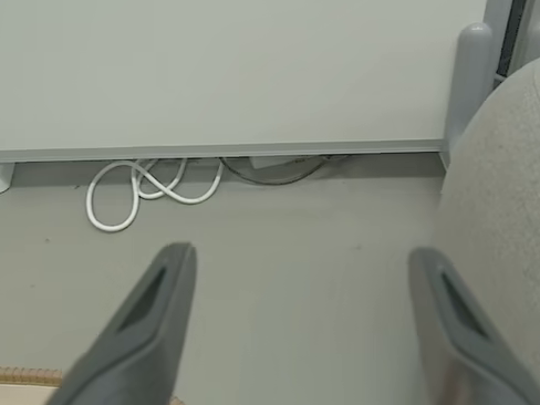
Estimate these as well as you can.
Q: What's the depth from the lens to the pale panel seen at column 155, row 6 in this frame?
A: ~63.5 cm
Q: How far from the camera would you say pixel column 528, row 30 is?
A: ~62.1 cm
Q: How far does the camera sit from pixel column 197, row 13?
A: ~63.9 cm
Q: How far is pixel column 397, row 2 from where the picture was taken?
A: ~61.4 cm
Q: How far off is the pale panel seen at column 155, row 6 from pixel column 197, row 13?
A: ~4.8 cm
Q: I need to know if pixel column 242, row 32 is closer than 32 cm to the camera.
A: no
